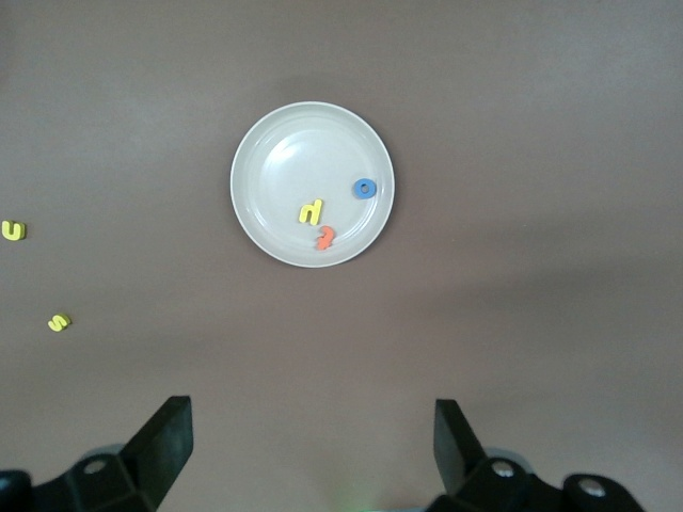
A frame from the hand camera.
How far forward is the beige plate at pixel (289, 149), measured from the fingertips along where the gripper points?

roughly 14.3 inches

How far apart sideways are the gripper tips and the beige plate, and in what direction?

2.1 inches left

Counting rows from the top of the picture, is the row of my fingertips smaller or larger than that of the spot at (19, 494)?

smaller

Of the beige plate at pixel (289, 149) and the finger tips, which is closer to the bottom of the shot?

the finger tips

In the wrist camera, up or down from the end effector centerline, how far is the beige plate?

6.0 inches up

